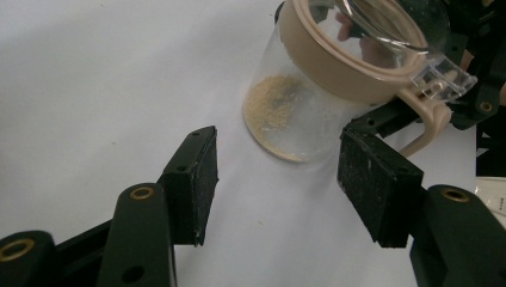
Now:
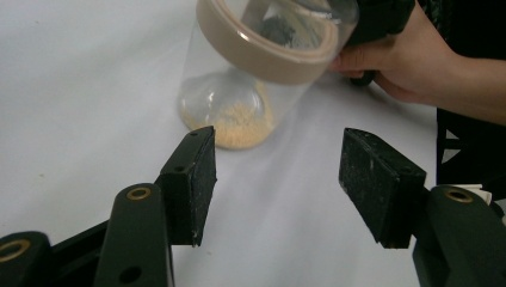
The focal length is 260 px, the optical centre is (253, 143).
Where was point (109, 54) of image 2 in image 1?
[165, 36]
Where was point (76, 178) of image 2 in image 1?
[143, 148]
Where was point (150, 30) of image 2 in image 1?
[201, 14]
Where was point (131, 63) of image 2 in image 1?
[185, 45]
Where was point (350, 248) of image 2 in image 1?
hidden
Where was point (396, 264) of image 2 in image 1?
hidden
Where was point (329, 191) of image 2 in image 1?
hidden
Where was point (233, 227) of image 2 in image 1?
[281, 202]
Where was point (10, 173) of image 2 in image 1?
[88, 140]
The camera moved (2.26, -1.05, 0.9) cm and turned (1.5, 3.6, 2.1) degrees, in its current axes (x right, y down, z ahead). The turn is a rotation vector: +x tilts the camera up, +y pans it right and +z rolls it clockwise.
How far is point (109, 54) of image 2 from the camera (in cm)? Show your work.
In image 1: (165, 36)
Lens distortion: small
With the camera's turn undone = (165, 36) rotated by (-1.5, -3.6, -2.1) degrees = (144, 45)
Disparity in x = 144 − 109 = 35 px
Pixels from centre = 144 − 253 = -109 px
Depth = (focal length × move right − pixels from centre × move ahead) / disparity = (260 × 2.26 − (-109) × 0.9) / 35 = (587.6 − (-98.1)) / 35 = 685.7 / 35 = 19.6 cm
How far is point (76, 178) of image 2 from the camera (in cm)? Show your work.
In image 1: (143, 148)
Lens distortion: small
With the camera's turn undone = (143, 148) rotated by (-1.5, -3.6, -2.1) degrees = (123, 160)
Disparity in x = 123 − 76 = 47 px
Pixels from centre = 123 − 253 = -130 px
Depth = (focal length × move right − pixels from centre × move ahead) / disparity = (260 × 2.26 − (-130) × 0.9) / 47 = (587.6 − (-117)) / 47 = 704.6 / 47 = 15.0 cm
